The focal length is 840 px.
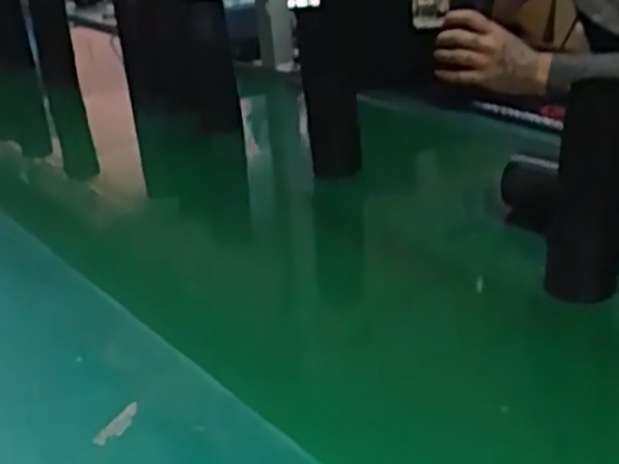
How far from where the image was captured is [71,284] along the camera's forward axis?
791 mm

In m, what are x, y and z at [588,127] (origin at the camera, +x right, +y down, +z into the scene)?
(0.203, -0.076, 0.606)

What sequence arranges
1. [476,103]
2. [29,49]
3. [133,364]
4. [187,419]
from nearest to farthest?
1. [187,419]
2. [133,364]
3. [476,103]
4. [29,49]

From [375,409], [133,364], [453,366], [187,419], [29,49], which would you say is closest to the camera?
[187,419]

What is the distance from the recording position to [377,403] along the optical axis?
56.55 inches

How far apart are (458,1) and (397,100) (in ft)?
0.576

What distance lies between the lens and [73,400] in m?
0.576

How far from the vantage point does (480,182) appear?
1.143 meters

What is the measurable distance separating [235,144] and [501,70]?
373 millimetres

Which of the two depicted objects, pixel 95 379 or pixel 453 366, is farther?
pixel 453 366

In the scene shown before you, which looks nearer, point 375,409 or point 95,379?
point 95,379

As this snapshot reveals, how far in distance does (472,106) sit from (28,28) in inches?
35.67

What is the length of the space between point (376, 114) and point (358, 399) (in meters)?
0.564

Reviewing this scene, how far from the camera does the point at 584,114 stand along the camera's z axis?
59.7 cm

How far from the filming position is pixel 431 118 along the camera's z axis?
112.1 centimetres

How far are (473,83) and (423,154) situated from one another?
133mm

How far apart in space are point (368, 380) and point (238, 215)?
1.241 feet

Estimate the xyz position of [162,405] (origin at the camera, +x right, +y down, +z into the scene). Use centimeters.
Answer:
(-9.9, 11.7, 56.6)

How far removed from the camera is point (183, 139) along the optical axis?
47.55 inches

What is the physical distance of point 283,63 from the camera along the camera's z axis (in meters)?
1.442

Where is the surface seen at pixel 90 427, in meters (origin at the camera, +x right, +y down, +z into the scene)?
(-0.144, 0.129, 0.553)

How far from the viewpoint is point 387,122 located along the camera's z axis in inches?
44.46

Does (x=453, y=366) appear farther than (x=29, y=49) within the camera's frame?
No
